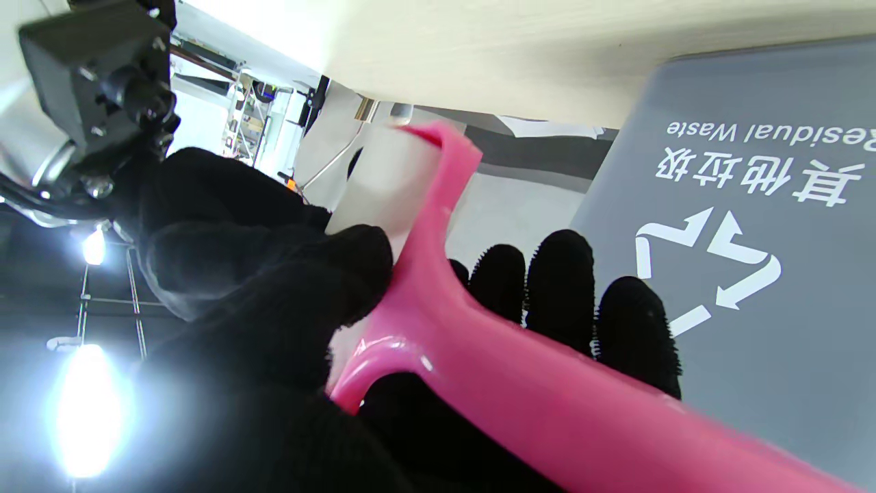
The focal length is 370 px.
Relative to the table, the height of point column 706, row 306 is 6 inches.
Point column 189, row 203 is 7 inches above the table.
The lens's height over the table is 6 inches.
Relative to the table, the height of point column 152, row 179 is 7 inches.
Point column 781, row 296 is 5 inches above the table.
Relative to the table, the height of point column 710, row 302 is 6 inches.
